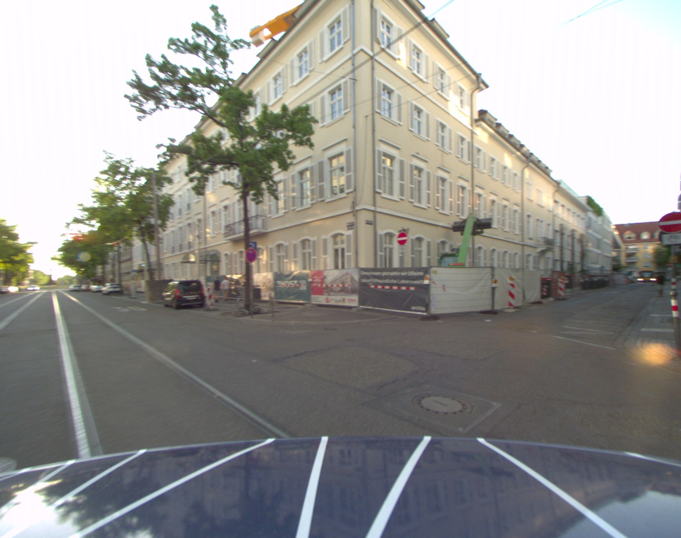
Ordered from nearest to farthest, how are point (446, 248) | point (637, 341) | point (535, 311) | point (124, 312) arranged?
1. point (637, 341)
2. point (535, 311)
3. point (124, 312)
4. point (446, 248)

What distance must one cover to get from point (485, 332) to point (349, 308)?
278 inches

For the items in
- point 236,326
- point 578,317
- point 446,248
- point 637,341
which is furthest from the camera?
point 446,248

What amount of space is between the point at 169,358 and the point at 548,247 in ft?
126

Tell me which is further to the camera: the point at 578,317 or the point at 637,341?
the point at 578,317

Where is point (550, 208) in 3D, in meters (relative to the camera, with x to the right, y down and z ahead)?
(24.88, -7.13, 38.01)

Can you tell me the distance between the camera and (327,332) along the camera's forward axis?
9709mm

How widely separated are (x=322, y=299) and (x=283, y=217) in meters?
6.52

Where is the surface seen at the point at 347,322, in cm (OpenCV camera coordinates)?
(23, 210, 1168)

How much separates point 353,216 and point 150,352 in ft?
34.6

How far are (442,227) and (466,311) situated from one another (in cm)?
886

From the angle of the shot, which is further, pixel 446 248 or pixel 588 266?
pixel 588 266

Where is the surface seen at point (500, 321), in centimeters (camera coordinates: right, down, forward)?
(589, 196, 1147)

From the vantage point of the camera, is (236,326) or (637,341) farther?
(236,326)

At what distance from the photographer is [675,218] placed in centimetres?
912

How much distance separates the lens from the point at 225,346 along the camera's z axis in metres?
7.53

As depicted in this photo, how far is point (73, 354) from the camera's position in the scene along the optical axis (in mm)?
6842

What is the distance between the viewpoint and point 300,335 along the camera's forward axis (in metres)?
9.05

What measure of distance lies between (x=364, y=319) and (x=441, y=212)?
10702 mm

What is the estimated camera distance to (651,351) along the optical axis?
6.61 metres

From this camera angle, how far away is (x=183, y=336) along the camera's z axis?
9074mm

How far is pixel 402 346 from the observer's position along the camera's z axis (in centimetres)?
731

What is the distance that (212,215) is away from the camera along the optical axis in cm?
2774
